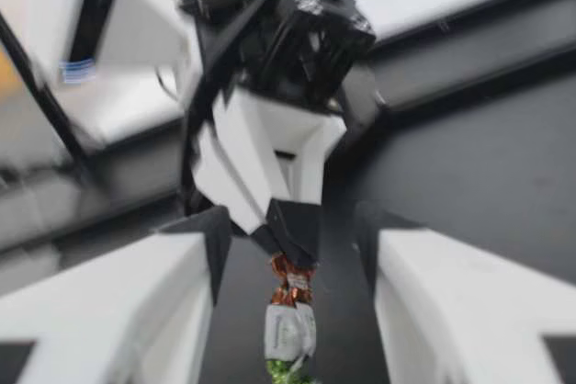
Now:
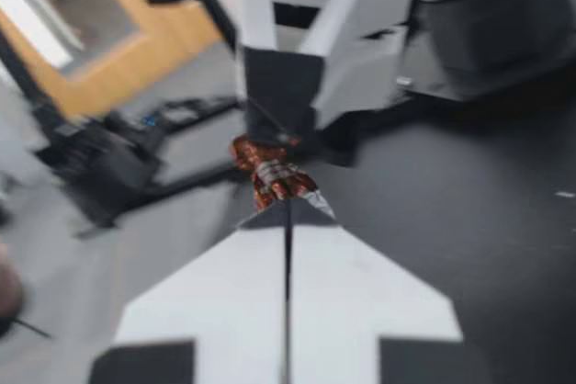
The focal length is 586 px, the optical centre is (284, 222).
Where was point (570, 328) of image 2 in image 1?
[372, 337]
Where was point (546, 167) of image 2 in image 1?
[345, 217]
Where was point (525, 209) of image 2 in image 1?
[332, 250]
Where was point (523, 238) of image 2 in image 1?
[333, 272]
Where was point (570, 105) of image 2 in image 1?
[358, 169]
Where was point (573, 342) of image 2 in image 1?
[376, 347]
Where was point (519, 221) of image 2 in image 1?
[329, 260]
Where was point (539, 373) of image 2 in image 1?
[354, 372]
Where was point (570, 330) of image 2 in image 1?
[373, 338]
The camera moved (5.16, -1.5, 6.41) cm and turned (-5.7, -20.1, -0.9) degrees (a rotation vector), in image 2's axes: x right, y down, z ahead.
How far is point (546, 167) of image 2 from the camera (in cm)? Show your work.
Match in image 1: (345, 217)
Lens distortion: small
Without the rotation = (345, 217) rotated by (5.7, 20.1, 0.9) degrees = (572, 157)
Parallax in x = 572 - 546 = 26 px
Pixels from centre = 572 - 284 = 288 px
Depth = (focal length × move right - pixels from centre × move ahead) / parallax = (586 × 5.16 - 288 × 6.41) / 26 = (3023.76 - 1846.08) / 26 = 1177.68 / 26 = 45.3 cm
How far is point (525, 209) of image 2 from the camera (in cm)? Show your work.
Match in image 1: (332, 250)
Lens distortion: small
Without the rotation = (332, 250) rotated by (5.7, 20.1, 0.9) degrees = (555, 193)
Parallax in x = 555 - 525 = 30 px
Pixels from centre = 555 - 284 = 271 px
Depth = (focal length × move right - pixels from centre × move ahead) / parallax = (586 × 5.16 - 271 × 6.41) / 30 = (3023.76 - 1737.11) / 30 = 1286.65 / 30 = 42.9 cm
